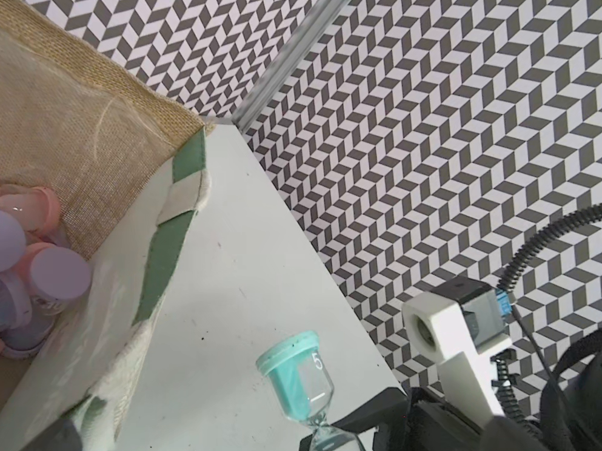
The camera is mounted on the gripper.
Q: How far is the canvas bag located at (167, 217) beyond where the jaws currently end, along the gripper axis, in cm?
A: 16.6
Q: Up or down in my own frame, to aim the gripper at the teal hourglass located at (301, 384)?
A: down
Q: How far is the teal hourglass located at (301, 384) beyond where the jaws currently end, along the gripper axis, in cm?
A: 11.4
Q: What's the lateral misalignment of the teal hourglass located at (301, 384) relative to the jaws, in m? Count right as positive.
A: 0.032
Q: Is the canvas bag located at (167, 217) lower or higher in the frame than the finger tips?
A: higher
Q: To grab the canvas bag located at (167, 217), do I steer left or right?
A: left
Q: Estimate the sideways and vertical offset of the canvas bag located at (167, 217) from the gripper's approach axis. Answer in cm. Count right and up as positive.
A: [-5.4, -4.8]
